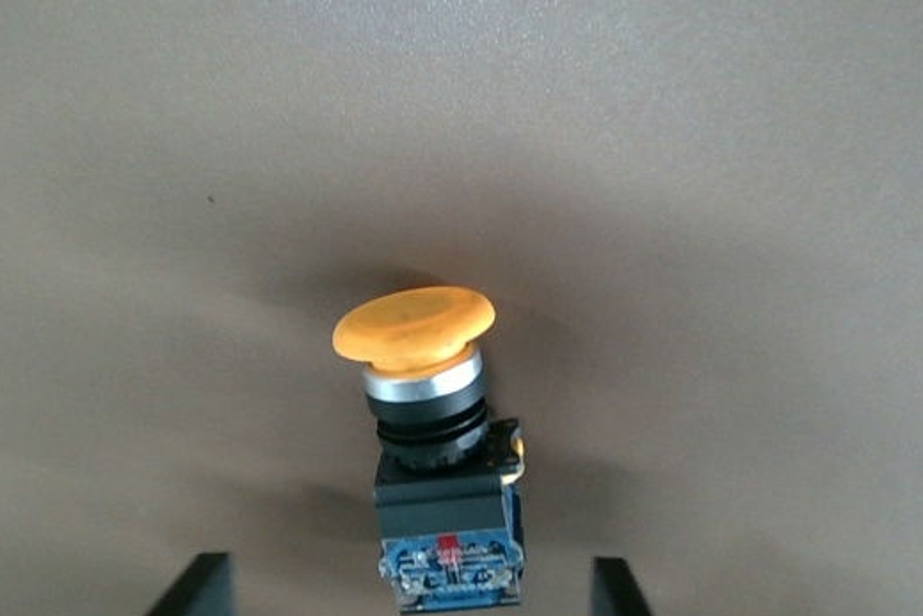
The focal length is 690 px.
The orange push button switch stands 3.2 cm high.
